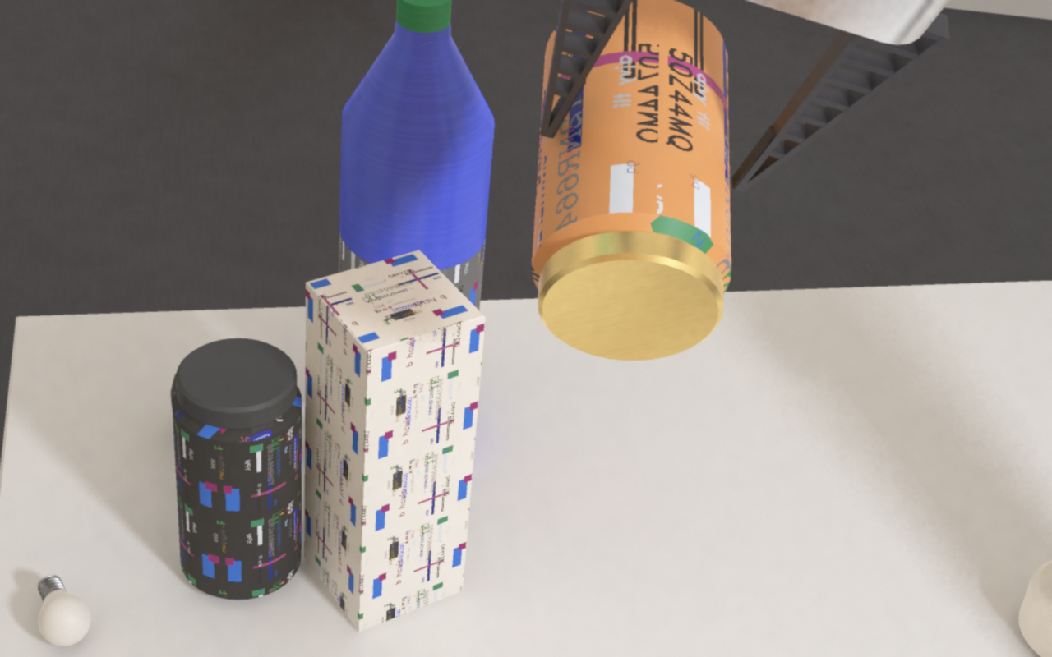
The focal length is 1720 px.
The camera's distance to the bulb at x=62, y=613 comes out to 939 millimeters.
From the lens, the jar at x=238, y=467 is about 925 millimeters away.
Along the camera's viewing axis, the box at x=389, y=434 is 902 millimeters out.
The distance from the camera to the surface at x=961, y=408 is 1194 millimeters.
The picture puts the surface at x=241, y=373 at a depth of 930 millimeters.
